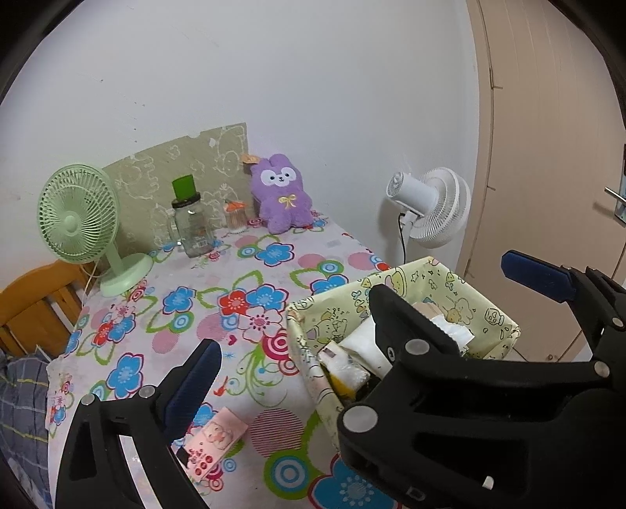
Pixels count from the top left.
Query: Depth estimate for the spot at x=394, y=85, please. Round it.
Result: Close to 61 centimetres.
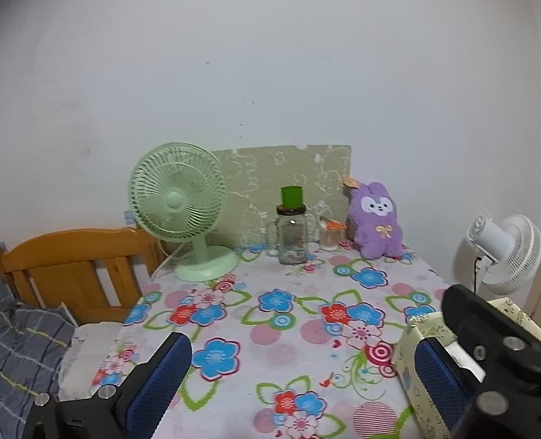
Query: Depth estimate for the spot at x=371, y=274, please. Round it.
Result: Close to 59 centimetres.
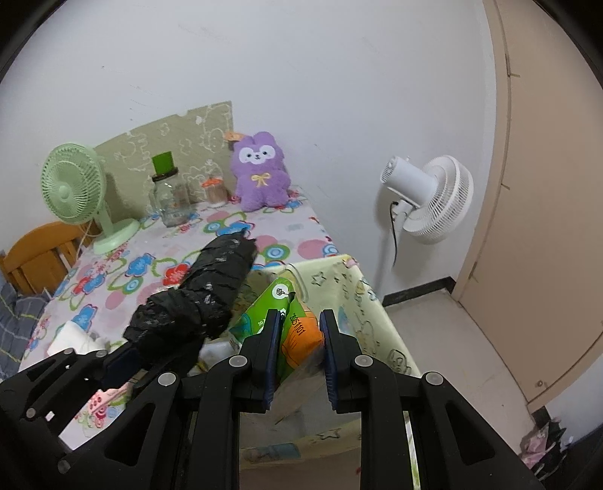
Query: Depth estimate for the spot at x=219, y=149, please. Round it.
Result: Close to 58 centimetres.
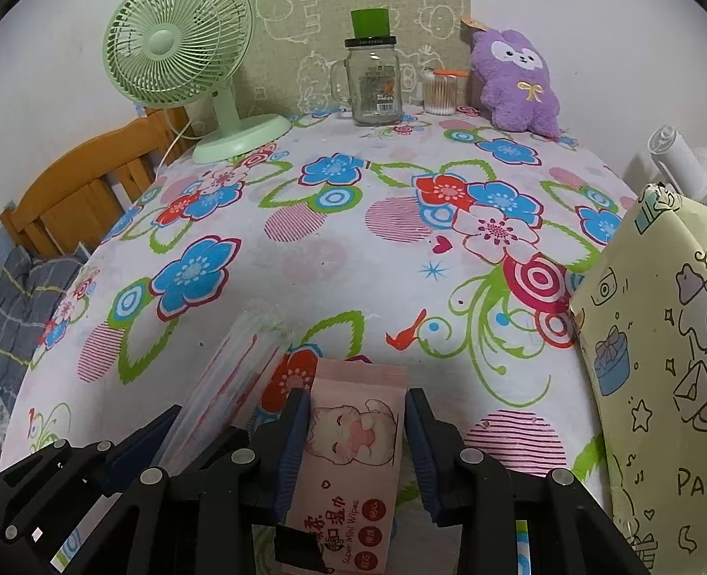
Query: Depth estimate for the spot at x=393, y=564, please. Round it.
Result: Close to 9 centimetres.
